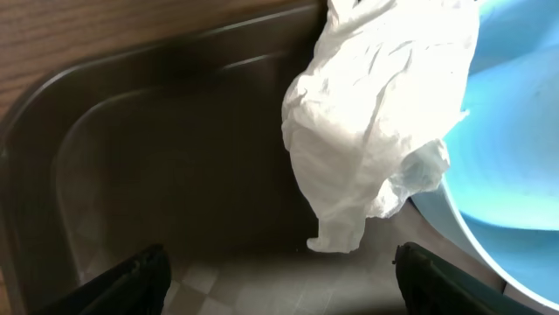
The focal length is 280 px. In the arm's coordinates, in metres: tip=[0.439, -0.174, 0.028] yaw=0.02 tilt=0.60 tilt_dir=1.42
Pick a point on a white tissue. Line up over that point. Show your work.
White tissue: at (373, 100)
Where the gripper would land: (270, 242)
Error right in the picture ≈ 0.027 m
Error up in the picture ≈ 0.050 m
Picture right, in the arm's axes = (cos(yaw), sin(yaw)) = (cos(0.02), sin(0.02)) = (1.000, 0.020)
Picture up, in the arm's axes = (-sin(yaw), cos(yaw)) = (-0.020, 1.000)
Move = error right * picture right + error up * picture up = 0.027 * (1.000, 0.020) + 0.050 * (-0.020, 1.000) = (0.026, 0.051) m
Target = tip + move = (0.439, -0.174) + (0.026, 0.051) = (0.465, -0.123) m
Distance to move = sqrt(0.026^2 + 0.051^2) = 0.057 m
Lined up before moving (within 0.02 m)? 0.057 >= 0.02, so no
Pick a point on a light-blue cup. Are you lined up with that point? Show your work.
Light-blue cup: at (492, 208)
Where the gripper would land: (270, 242)
Error right in the picture ≈ 0.086 m
Error up in the picture ≈ 0.016 m
Picture right, in the arm's axes = (cos(yaw), sin(yaw)) = (cos(0.02), sin(0.02)) = (1.000, 0.020)
Picture up, in the arm's axes = (-sin(yaw), cos(yaw)) = (-0.020, 1.000)
Move = error right * picture right + error up * picture up = 0.086 * (1.000, 0.020) + 0.016 * (-0.020, 1.000) = (0.086, 0.018) m
Target = tip + move = (0.439, -0.174) + (0.086, 0.018) = (0.525, -0.156) m
Distance to move = sqrt(0.086^2 + 0.018^2) = 0.088 m
Lined up (within 0.02 m)? 0.088 >= 0.02, so no
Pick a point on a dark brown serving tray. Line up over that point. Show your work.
Dark brown serving tray: at (144, 162)
Where the gripper would land: (270, 242)
Error right in the picture ≈ -0.057 m
Error up in the picture ≈ 0.035 m
Picture right, in the arm's axes = (cos(yaw), sin(yaw)) = (cos(0.02), sin(0.02)) = (1.000, 0.020)
Picture up, in the arm's axes = (-sin(yaw), cos(yaw)) = (-0.020, 1.000)
Move = error right * picture right + error up * picture up = -0.057 * (1.000, 0.020) + 0.035 * (-0.020, 1.000) = (-0.058, 0.034) m
Target = tip + move = (0.439, -0.174) + (-0.058, 0.034) = (0.381, -0.140) m
Distance to move = sqrt((-0.058)^2 + 0.034^2) = 0.067 m
Lined up before moving (within 0.02 m)? 0.067 >= 0.02, so no
